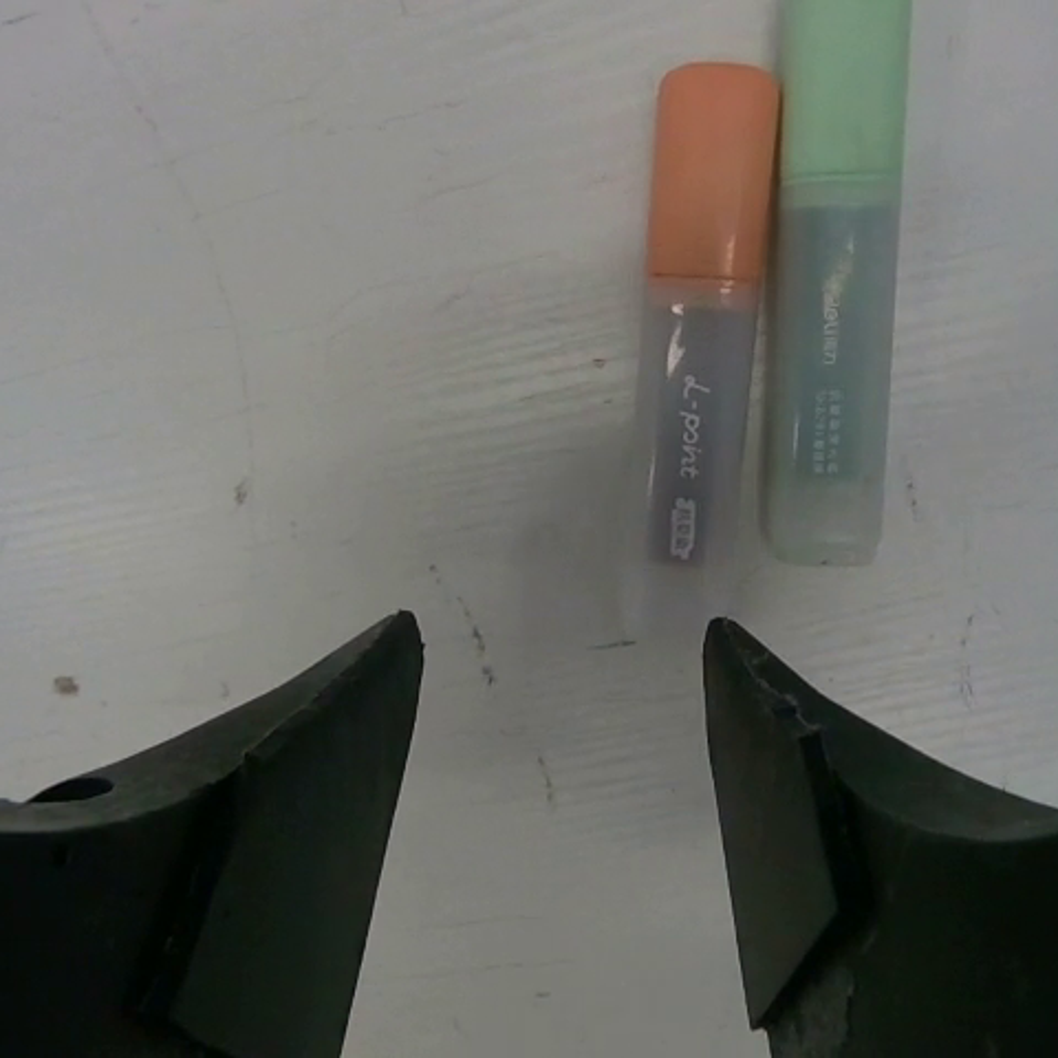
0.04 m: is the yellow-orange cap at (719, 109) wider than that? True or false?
False.
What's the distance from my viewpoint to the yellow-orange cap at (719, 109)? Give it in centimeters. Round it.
That's 16 cm.
